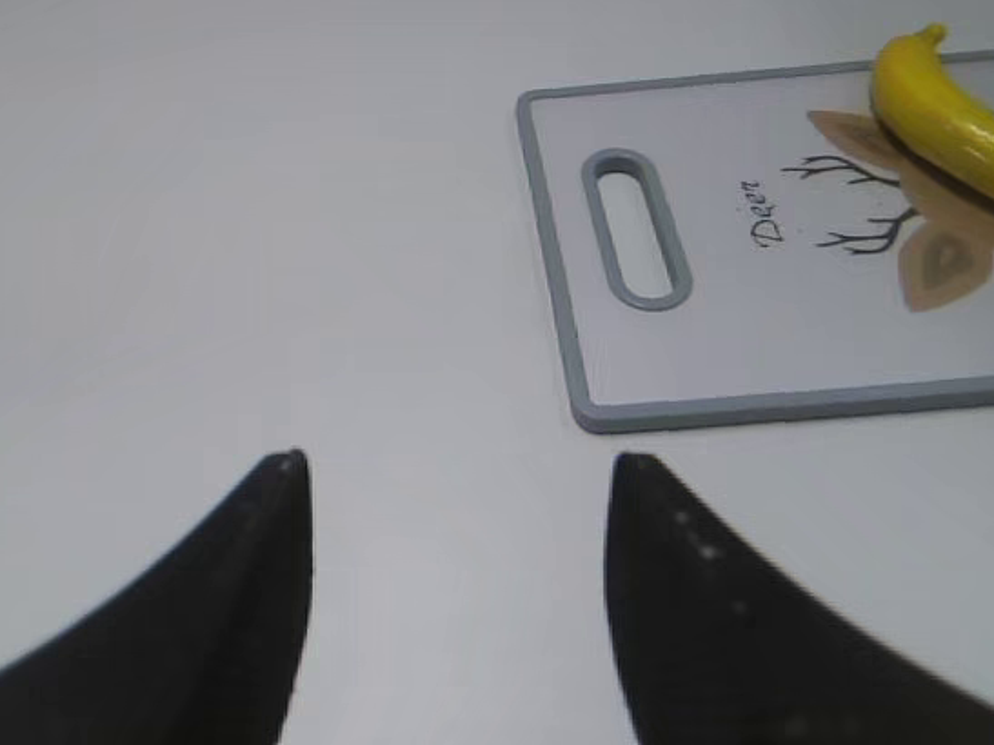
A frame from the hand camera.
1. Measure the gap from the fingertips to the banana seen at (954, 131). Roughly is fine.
Around 41 centimeters, I'd say.
